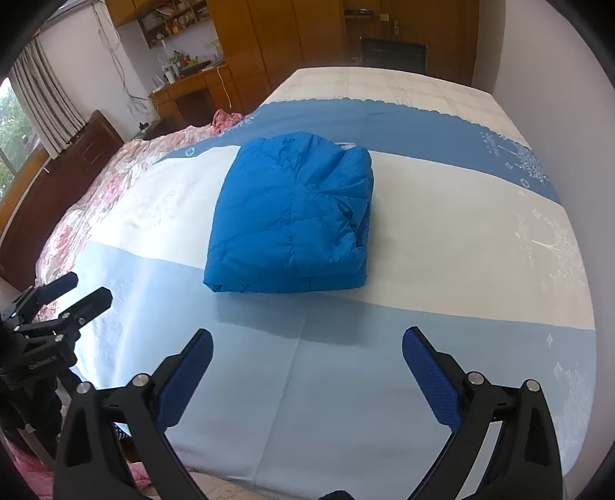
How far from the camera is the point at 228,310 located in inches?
13.24

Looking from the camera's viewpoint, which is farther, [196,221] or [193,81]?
[193,81]

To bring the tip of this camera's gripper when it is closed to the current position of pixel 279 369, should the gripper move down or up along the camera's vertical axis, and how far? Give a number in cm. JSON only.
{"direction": "down", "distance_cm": 10.2}

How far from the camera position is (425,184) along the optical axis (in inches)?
15.93

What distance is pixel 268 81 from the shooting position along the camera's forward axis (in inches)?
68.06

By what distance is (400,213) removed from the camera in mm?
378

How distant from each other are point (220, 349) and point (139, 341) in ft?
0.590

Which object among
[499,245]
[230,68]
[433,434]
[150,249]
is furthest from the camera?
[230,68]

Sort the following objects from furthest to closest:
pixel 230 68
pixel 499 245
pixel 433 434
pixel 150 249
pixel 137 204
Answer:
pixel 230 68 > pixel 137 204 > pixel 150 249 > pixel 499 245 > pixel 433 434

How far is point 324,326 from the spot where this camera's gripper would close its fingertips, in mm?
182

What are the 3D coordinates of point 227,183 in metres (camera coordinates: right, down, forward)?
(-0.137, -0.133, 0.380)

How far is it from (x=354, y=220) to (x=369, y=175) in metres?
0.085

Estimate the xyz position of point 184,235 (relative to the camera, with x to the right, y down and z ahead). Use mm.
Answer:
(-248, -51, 433)

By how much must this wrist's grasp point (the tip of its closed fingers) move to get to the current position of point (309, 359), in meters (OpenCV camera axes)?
(0.002, 0.088, 0.154)

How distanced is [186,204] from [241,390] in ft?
1.343

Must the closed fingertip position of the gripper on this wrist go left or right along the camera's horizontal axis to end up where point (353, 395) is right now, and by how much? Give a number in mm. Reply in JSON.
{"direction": "right", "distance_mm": 55}

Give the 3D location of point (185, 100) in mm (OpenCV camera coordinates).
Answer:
(-1373, -1809, 1976)

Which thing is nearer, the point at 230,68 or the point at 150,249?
the point at 150,249

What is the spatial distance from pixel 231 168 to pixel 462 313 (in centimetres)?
46.1

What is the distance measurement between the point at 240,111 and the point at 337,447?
105.33 inches

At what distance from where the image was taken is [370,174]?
32.6cm

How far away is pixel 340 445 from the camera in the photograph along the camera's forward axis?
21.7cm

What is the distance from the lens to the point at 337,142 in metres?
0.501

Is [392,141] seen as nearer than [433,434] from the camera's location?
No

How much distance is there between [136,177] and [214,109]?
54.50 inches

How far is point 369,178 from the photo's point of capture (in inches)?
12.75

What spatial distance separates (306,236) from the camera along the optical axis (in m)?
0.287
